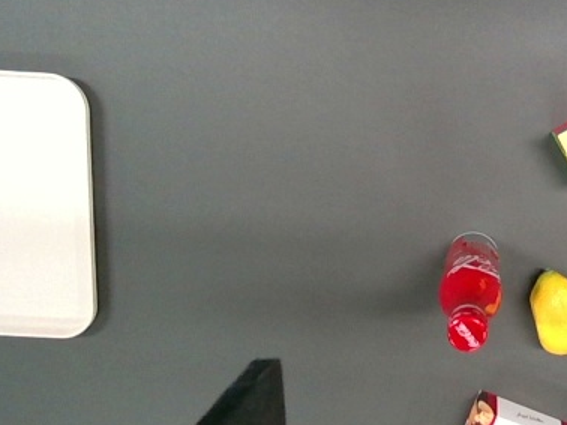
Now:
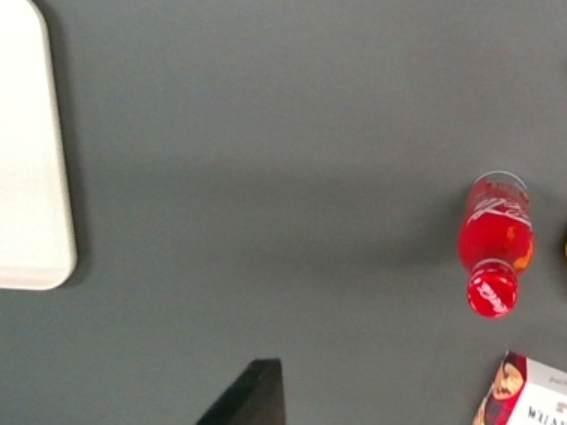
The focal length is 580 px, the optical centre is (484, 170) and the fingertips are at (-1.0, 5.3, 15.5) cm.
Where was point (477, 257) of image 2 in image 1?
[455, 303]
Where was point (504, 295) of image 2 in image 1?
[477, 333]
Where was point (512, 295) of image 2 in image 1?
[483, 334]
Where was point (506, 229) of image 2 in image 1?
[479, 280]
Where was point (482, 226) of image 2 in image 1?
[459, 277]
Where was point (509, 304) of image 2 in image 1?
[481, 341]
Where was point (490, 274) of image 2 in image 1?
[465, 316]
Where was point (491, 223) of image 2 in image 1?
[466, 275]
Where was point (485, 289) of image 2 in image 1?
[461, 328]
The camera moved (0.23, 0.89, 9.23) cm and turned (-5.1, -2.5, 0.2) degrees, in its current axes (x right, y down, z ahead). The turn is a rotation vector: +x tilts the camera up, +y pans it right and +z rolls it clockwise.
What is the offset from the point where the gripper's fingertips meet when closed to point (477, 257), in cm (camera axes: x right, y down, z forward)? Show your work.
Match in image 1: (455, 303)
Lens distortion: small
Corrected for the turn = (455, 303) rotated by (5.1, 2.5, -0.2) degrees = (481, 250)
Shift in y = 250 - 257 = -7 px, too small to triangulate
Depth by eye ≈ 35.1 cm
Right of the camera = (x - centre x) · depth / focal length = (477 - 484) · 35.1 / 580 = -0.4 cm
Down from the camera = (y - centre y) · depth / focal length = (257 - 170) · 35.1 / 580 = 5.3 cm
Offset = (right, down, depth) - fingertips = (-0.4, 5.3, 35.1) - (-1.0, 5.3, 15.5) = (0.6, 0.0, 19.6) cm
Between the fingers? no
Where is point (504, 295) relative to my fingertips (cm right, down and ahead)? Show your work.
Match in image 1: (477, 333)
Lens distortion: small
Corrected for the turn = (477, 333) rotated by (5.1, 2.5, -0.2) degrees = (503, 279)
Shift in y = 279 - 295 = -16 px
Pixels from centre = 279 - 170 = 109 px
Depth = (focal length · move down - pixels from centre · move ahead) / shift = (580 · 0.89 - 109 · 9.23) / (-16) = (516.2 - 1006.07) / (-16) = -489.87 / (-16) = 30.6 cm
Right of the camera = (x - centre x) · depth / focal length = (504 - 484) · 30.6 / 580 = 1.1 cm
Down from the camera = (y - centre y) · depth / focal length = (295 - 170) · 30.6 / 580 = 6.6 cm
Offset = (right, down, depth) - fingertips = (1.1, 6.6, 30.6) - (-1.0, 5.3, 15.5) = (2.1, 1.3, 15.1) cm
Between the fingers? no
